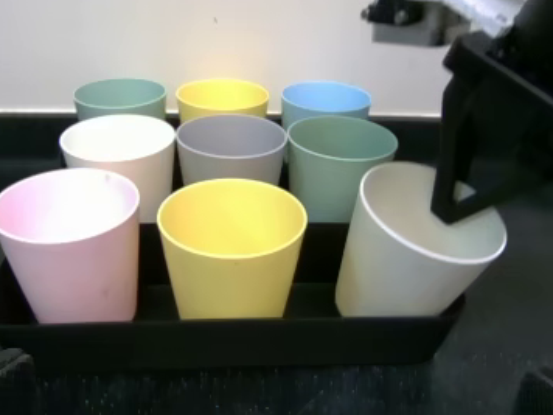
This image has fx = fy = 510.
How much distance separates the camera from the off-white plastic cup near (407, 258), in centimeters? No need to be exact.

I'd say 25 cm.

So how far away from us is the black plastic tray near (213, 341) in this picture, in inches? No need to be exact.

Roughly 10 in from the viewpoint.

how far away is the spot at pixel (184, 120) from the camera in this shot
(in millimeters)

About 425 mm from the camera.

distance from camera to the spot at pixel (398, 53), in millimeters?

Somewhere near 480 mm.

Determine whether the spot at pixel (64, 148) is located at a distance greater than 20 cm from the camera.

yes

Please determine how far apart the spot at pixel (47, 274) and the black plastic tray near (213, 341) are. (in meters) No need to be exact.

I get 0.09 m.

